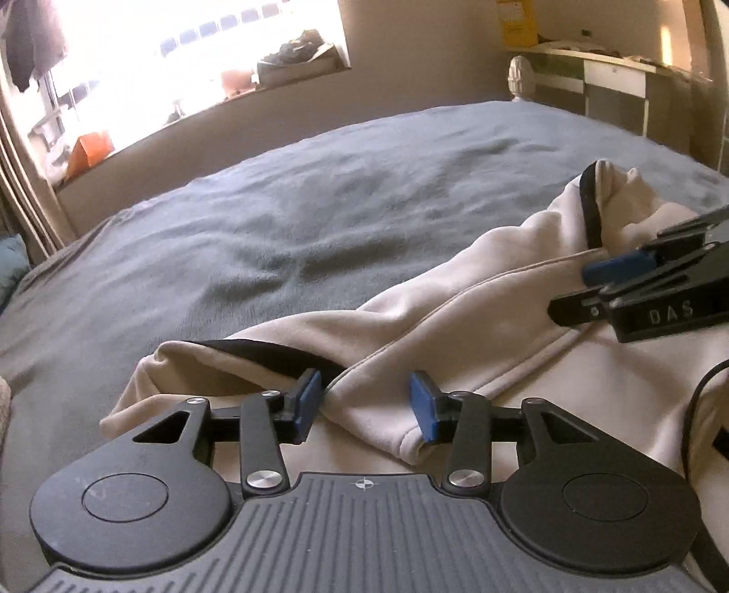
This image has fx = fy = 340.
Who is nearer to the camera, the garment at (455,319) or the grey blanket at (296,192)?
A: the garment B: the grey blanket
A
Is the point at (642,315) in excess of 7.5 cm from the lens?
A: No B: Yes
B
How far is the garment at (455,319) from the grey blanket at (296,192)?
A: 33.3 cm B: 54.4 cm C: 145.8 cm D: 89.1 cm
A
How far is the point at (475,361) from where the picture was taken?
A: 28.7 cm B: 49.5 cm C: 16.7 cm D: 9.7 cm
C
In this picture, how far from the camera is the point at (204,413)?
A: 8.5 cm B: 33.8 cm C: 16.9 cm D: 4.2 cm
A
